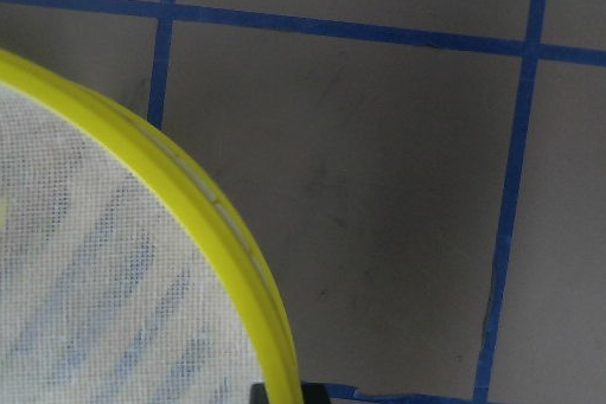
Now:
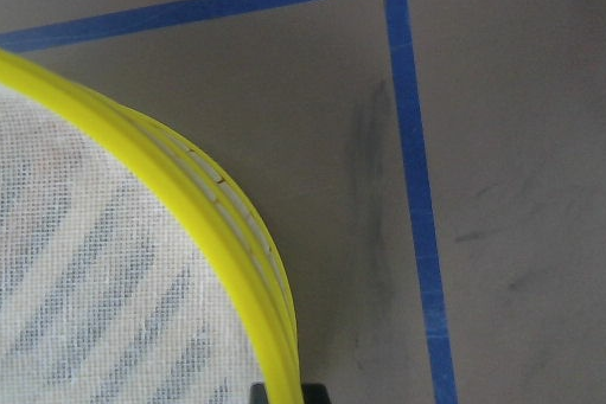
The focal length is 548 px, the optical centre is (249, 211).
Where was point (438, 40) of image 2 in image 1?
[184, 62]
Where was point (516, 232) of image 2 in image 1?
hidden
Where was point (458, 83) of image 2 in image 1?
[191, 93]
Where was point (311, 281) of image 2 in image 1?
hidden
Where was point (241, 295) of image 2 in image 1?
moved
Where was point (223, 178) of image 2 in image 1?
hidden
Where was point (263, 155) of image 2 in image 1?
hidden
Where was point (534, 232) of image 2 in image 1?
hidden
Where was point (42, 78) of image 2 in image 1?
moved
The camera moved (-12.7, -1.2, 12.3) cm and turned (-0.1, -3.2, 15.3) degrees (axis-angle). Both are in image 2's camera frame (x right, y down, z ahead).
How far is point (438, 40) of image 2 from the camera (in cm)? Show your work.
Match in image 1: (184, 62)
Lens distortion: small
Without the rotation = (184, 62) rotated by (0.1, 3.2, -15.3) degrees = (178, 80)
Disparity in x = 178 − 438 = -260 px
Pixels from centre = 178 − 249 = -71 px
Depth = (focal length × move right − pixels from centre × move ahead) / disparity = (548 × (-12.7) − (-71) × 12.3) / (-260) = (-6959.6 − (-873.3)) / (-260) = -6086.3 / (-260) = 23.4 cm
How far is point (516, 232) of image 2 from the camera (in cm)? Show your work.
Match in image 1: hidden, so can't triangulate
Depth ≈ 24.1 cm
